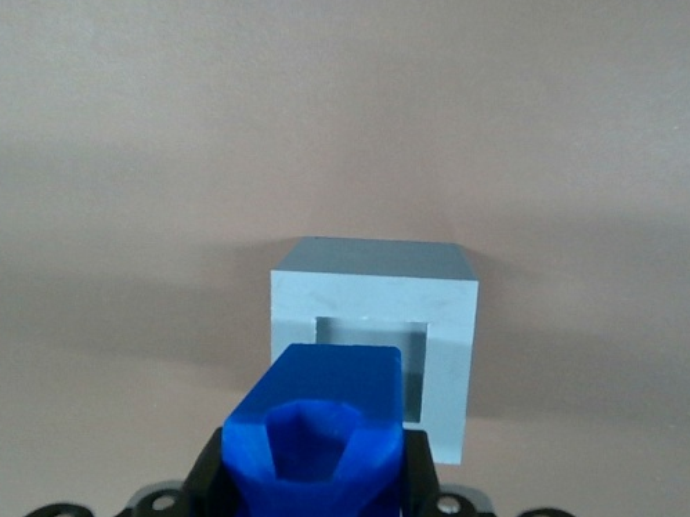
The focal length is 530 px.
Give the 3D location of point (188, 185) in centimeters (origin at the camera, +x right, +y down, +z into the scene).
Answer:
(-8.8, -4.1, 30.4)

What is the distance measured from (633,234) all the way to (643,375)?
0.087 m

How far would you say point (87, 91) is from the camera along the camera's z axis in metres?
0.296

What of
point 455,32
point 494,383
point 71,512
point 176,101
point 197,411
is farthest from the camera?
point 197,411

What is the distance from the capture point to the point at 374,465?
0.409 feet

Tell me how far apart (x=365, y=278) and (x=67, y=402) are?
0.234 metres

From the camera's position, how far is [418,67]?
279 millimetres

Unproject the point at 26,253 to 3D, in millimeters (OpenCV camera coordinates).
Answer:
(-190, -3, 322)

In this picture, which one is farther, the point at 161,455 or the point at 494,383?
the point at 161,455

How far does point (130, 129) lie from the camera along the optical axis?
0.299 m

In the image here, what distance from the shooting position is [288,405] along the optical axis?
14.1cm

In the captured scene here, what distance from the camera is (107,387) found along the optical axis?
33.9 centimetres

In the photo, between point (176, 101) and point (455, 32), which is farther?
point (176, 101)

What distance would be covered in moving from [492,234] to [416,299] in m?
0.089

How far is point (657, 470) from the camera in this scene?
1.059ft

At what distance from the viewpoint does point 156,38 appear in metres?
0.287

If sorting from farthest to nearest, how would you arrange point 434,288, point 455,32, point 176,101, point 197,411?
point 197,411 → point 176,101 → point 455,32 → point 434,288

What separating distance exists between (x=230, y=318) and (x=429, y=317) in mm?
138

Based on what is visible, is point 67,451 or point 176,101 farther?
point 67,451

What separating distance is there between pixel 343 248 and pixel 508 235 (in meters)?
0.094

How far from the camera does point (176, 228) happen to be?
1.020 ft

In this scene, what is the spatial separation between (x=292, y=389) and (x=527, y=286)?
192 millimetres

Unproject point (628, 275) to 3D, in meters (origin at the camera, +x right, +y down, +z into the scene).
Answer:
(0.161, 0.010, 0.296)
